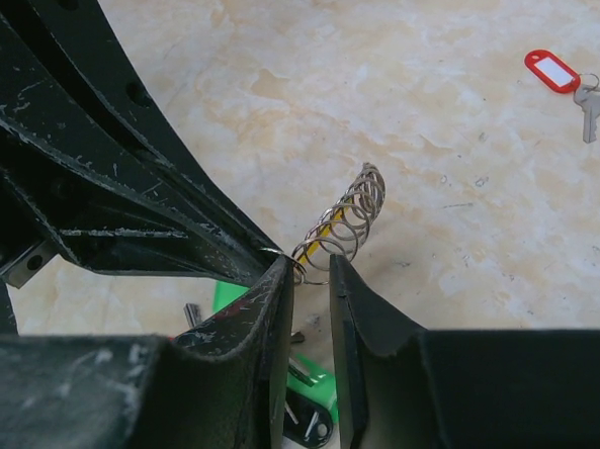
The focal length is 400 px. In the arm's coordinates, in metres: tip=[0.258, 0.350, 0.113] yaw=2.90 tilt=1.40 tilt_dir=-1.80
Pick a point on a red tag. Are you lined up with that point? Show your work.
Red tag: at (551, 70)
Going straight down, the gripper lands at: (333, 328)
Error right in the picture ≈ 0.173 m
Error up in the picture ≈ 0.188 m
Picture right, in the arm's axes = (cos(yaw), sin(yaw)) = (cos(2.90), sin(2.90)) = (-0.971, 0.239)
Picture up, in the arm's axes = (-sin(yaw), cos(yaw)) = (-0.239, -0.971)
Move = error right * picture right + error up * picture up = 0.173 * (-0.971, 0.239) + 0.188 * (-0.239, -0.971) = (-0.213, -0.141) m
Goal = tip + move = (0.258, 0.350) + (-0.213, -0.141) = (0.045, 0.209) m
Distance to move = sqrt((-0.213)^2 + (-0.141)^2) = 0.255 m
Lined up (within 0.02 m)? 0.255 >= 0.02, so no
